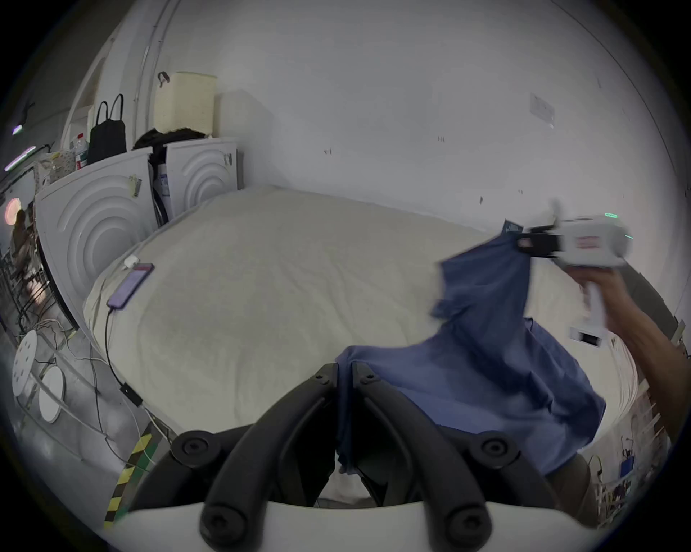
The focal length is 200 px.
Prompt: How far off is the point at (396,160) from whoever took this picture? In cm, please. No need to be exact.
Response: 105 centimetres

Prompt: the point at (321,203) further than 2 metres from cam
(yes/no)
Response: No

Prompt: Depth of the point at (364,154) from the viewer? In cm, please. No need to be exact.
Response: 106 centimetres

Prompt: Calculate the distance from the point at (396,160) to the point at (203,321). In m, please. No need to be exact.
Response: 1.19 metres

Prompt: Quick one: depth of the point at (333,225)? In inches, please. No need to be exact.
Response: 28 inches

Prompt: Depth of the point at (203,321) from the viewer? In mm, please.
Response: 313 millimetres

